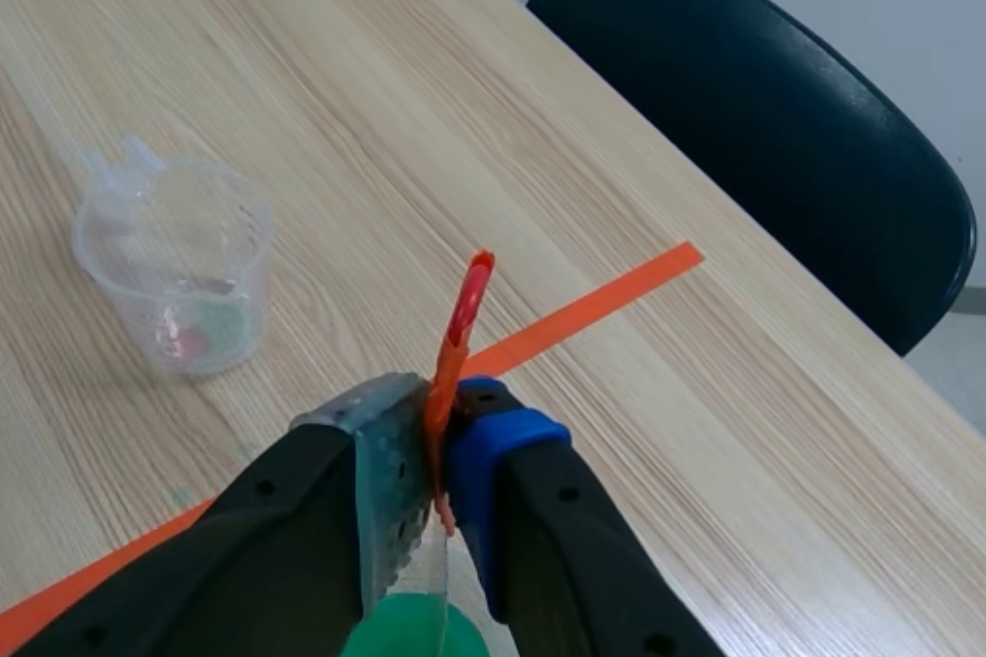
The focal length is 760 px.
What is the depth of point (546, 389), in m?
0.46
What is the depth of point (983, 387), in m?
1.49
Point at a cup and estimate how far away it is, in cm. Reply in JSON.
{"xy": [171, 234], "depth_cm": 46.8}
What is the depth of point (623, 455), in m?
0.45
